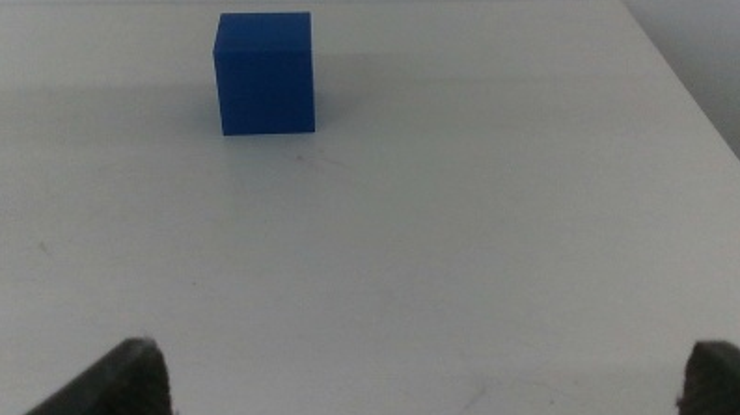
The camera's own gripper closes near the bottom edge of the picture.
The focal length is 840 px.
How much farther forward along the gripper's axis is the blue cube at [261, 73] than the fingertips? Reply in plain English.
Ignoring sideways offset, the blue cube at [261, 73] is ahead of the fingertips along the gripper's axis by 33.9 centimeters.

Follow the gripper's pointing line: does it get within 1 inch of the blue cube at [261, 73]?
No.

